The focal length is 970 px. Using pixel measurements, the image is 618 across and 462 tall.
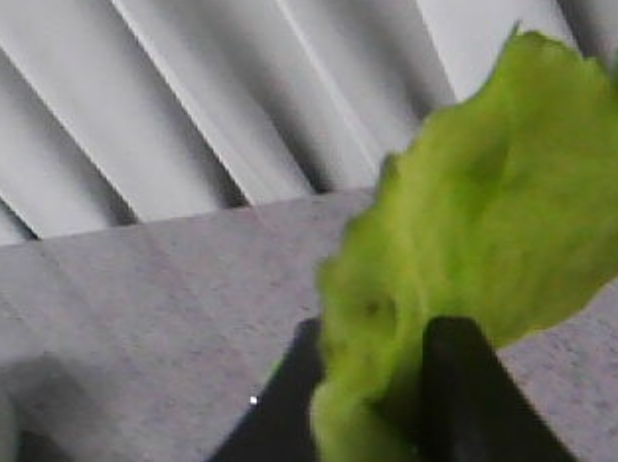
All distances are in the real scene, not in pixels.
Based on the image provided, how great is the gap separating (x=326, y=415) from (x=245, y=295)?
61.8cm

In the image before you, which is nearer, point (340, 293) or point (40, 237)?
point (340, 293)

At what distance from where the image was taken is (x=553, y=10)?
56.0 cm

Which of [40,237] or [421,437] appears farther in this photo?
[40,237]

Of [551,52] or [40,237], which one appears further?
[40,237]

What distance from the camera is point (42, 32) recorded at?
0.763 m

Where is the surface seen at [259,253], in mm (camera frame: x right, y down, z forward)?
(-37, 17, 744)

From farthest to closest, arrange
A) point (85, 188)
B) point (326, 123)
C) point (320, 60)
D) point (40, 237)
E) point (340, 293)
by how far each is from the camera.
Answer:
1. point (40, 237)
2. point (85, 188)
3. point (326, 123)
4. point (320, 60)
5. point (340, 293)

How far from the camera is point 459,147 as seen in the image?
0.346 ft

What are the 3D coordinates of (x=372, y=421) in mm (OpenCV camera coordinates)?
(6, 18, 95)

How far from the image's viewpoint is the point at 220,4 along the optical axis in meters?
0.699

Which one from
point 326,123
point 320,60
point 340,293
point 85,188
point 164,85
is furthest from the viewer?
point 85,188

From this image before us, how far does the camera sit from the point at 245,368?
0.639 m

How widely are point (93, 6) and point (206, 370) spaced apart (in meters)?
0.293

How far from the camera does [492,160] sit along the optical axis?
0.350 ft

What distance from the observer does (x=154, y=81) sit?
78.0 centimetres

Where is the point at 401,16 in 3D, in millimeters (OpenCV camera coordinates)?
(61, -141, 633)

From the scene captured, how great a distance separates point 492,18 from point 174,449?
1.058ft

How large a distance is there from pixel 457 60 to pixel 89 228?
1.448 feet

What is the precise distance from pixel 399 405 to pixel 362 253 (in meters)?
0.016

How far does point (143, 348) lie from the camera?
72.0 centimetres

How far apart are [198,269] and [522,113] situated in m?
0.674

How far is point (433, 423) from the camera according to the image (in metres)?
0.104
